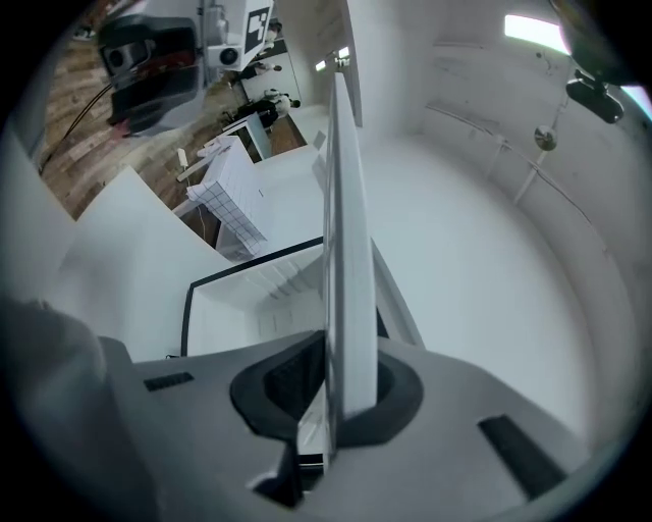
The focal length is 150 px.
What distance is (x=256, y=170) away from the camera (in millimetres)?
1342

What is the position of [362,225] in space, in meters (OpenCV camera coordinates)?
(0.017, -0.017, 0.080)

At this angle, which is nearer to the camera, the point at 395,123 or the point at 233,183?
the point at 233,183

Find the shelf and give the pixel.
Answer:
(342, 245)

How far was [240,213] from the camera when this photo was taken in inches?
34.30

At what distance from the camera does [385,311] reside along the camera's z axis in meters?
0.843

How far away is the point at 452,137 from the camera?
1365mm

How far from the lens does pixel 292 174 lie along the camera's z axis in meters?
1.810

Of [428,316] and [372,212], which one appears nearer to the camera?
[428,316]

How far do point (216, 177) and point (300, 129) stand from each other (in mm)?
2796

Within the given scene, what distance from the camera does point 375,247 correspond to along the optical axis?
0.962 meters

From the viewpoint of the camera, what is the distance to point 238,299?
1.395 feet

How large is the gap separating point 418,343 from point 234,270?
2.826ft

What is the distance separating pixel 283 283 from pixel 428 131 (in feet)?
9.309

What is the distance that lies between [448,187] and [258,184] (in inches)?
69.35

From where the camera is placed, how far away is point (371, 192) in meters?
1.226

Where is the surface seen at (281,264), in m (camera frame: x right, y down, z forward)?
(-0.115, 0.014, 0.355)

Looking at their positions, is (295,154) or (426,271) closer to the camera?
(426,271)
